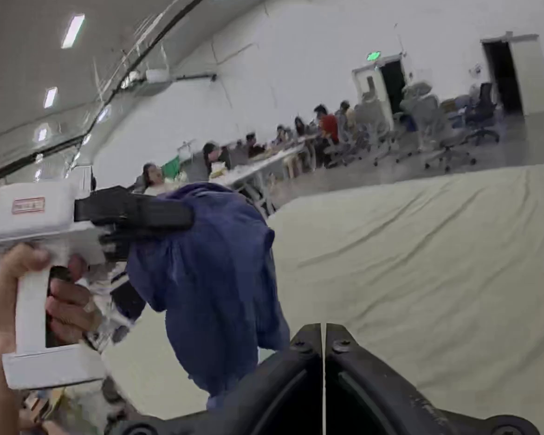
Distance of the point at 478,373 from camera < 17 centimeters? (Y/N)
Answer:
N.
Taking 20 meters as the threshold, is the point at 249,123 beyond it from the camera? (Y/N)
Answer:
N.
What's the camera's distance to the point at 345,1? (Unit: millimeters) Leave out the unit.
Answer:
5398
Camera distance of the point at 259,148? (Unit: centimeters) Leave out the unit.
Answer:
559
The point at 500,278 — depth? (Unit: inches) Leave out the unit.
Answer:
17
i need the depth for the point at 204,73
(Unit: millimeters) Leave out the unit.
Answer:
8625
